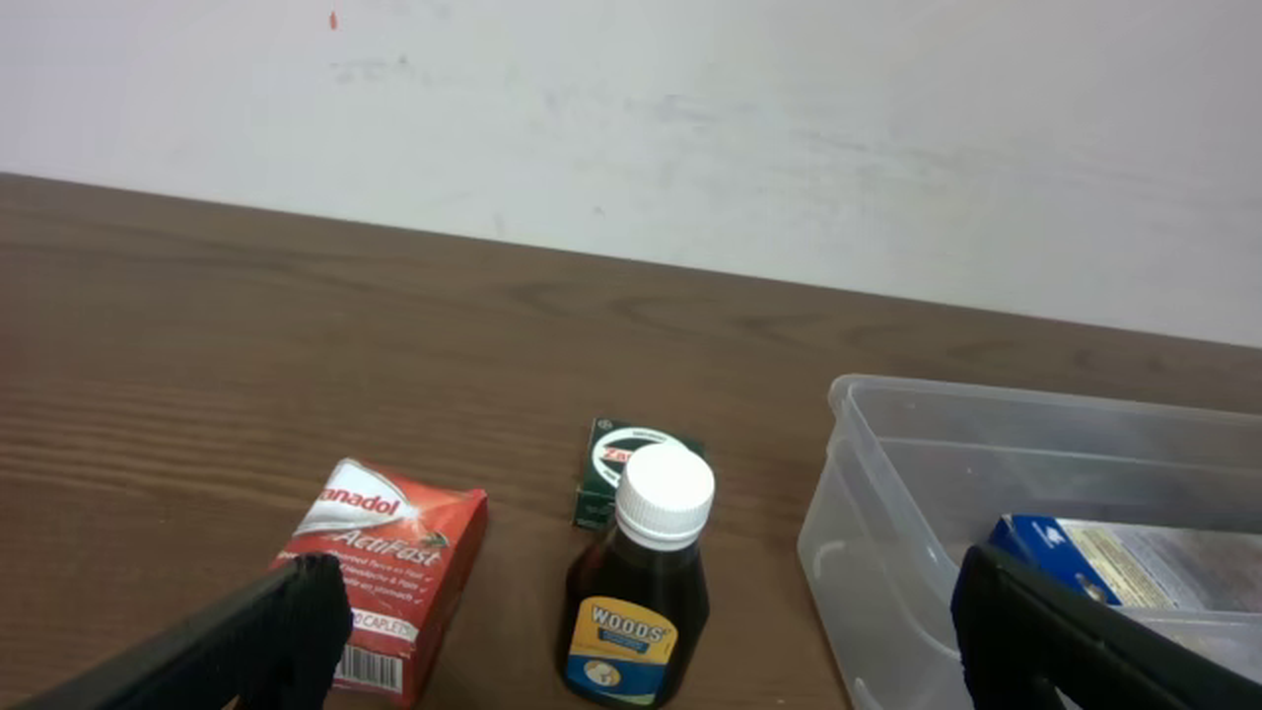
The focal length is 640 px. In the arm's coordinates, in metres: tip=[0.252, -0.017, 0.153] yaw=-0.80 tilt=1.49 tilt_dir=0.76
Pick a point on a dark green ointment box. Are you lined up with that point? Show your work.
Dark green ointment box: at (620, 436)
Going straight down, the gripper lands: below the image
Error right in the image ≈ 0.017 m
Error up in the image ≈ 0.208 m
Image right, in the arm's axes = (cos(yaw), sin(yaw)) = (cos(-0.80), sin(-0.80)) = (0.697, -0.717)
Image up, in the arm's axes = (-sin(yaw), cos(yaw)) = (0.717, 0.697)
Move = error right × image right + error up × image up = 0.017 × (0.697, -0.717) + 0.208 × (0.717, 0.697) = (0.161, 0.133) m
Target = tip + move = (0.252, -0.017) + (0.161, 0.133) = (0.413, 0.116) m
Distance to move = √(0.161² + 0.133²) = 0.209 m
Lined up (within 0.02 m)? 0.209 ≥ 0.02, so no
